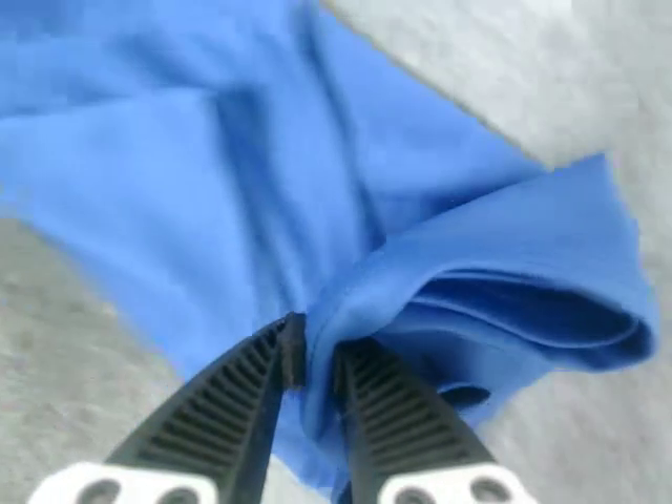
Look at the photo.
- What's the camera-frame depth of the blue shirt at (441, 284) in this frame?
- 15.1 cm.
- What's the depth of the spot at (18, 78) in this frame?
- 16.8 cm.
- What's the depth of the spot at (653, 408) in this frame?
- 18.9 cm.
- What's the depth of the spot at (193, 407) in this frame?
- 9.1 cm.
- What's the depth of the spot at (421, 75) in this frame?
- 16.2 cm.
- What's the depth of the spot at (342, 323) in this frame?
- 12.5 cm.
